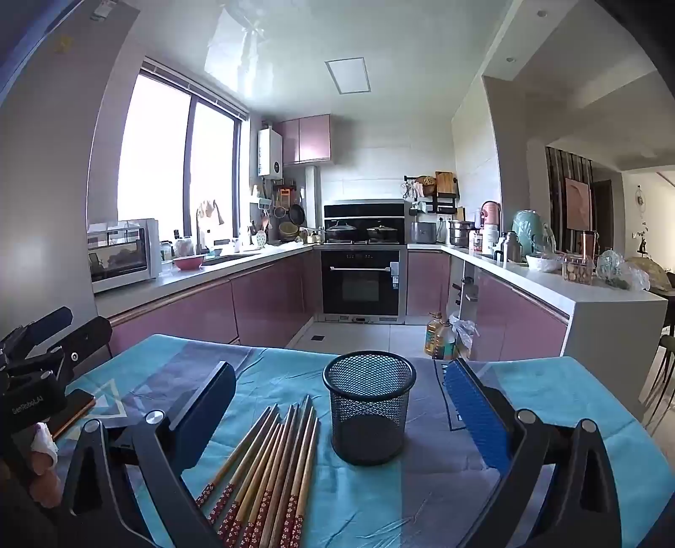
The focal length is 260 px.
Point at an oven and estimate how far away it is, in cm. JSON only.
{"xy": [362, 278], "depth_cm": 247.7}
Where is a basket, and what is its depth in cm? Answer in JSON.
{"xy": [369, 385], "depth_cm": 26.2}
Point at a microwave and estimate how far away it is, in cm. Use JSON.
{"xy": [122, 250], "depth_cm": 70.3}
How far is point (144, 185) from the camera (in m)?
1.19
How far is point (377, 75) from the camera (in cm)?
158.4
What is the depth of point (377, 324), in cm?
252.9
